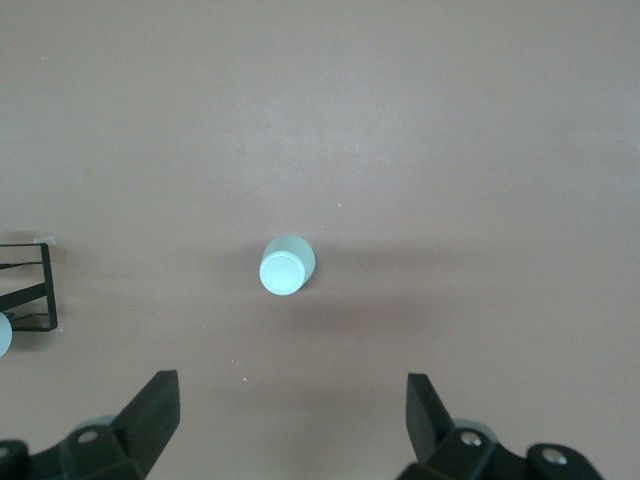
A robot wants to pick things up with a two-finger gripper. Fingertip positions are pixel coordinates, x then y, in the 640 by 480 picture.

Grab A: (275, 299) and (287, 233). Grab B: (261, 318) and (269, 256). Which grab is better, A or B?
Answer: A

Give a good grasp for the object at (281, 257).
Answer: [[258, 251], [314, 280]]

